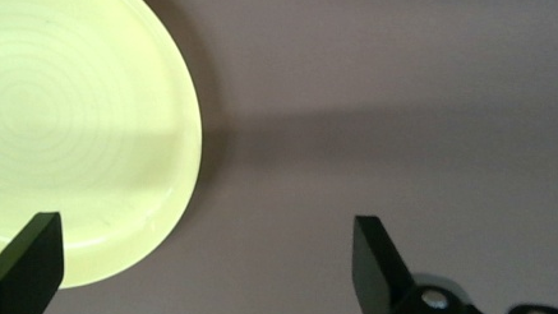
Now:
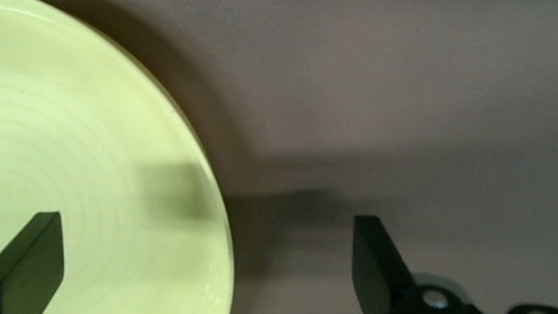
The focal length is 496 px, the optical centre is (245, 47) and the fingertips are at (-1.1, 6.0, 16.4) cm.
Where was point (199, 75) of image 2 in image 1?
[190, 23]
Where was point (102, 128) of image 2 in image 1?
[110, 54]
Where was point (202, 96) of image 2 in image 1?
[189, 38]
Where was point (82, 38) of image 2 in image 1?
out of view
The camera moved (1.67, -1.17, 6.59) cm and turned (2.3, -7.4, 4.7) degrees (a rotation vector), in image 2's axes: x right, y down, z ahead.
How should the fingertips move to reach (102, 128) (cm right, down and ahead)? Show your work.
Same point in image 1: (110, 54)
Lens distortion: small
Corrected for the turn = (110, 54) rotated by (-2.3, 7.4, -4.7) degrees = (178, 82)
Parallax in x = 178 − 102 = 76 px
Pixels from centre = 178 − 245 = -67 px
Depth = (focal length × move right − pixels from centre × move ahead) / parallax = (496 × 1.67 − (-67) × 6.59) / 76 = (828.32 − (-441.53)) / 76 = 1269.85 / 76 = 16.7 cm
Right of the camera = (x − centre x) × depth / focal length = (102 − 245) × 16.7 / 496 = -4.8 cm
Down from the camera = (y − centre y) × depth / focal length = (128 − 47) × 16.7 / 496 = 2.7 cm
Offset = (right, down, depth) − fingertips = (-4.8, 2.7, 16.7) − (-1.1, 6.0, 16.4) = (-3.7, -3.3, 0.3) cm
Between the fingers? no
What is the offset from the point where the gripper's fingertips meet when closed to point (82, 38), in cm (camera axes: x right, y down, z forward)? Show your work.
Same point in image 1: out of view, so can't triangulate
Depth ≈ 15.9 cm
Right of the camera = (x − centre x) × depth / focal length = (82 − 245) × 15.9 / 496 = -5.2 cm
Down from the camera = (y − centre y) × depth / focal length = (38 − 47) × 15.9 / 496 = -0.3 cm
Offset = (right, down, depth) − fingertips = (-5.2, -0.3, 15.9) − (-1.1, 6.0, 16.4) = (-4.1, -6.3, -0.5) cm
Between the fingers? no
